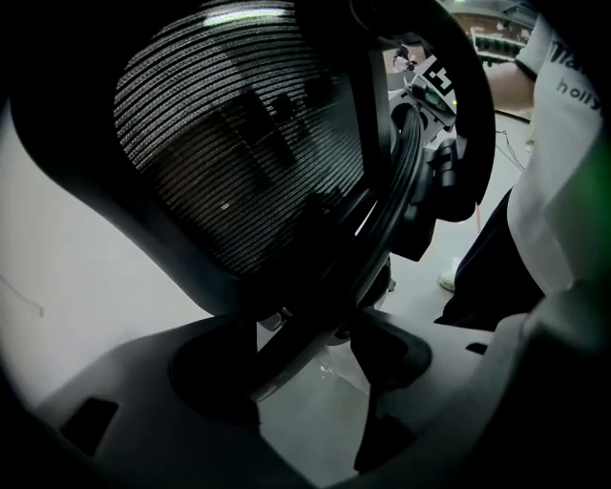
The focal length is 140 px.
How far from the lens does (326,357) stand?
634 millimetres

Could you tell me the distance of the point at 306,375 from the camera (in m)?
0.61

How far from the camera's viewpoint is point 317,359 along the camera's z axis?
2.110ft

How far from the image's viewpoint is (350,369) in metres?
0.56

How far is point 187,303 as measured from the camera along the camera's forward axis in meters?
0.80

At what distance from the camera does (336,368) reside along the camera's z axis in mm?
585

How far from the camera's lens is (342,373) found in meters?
0.55
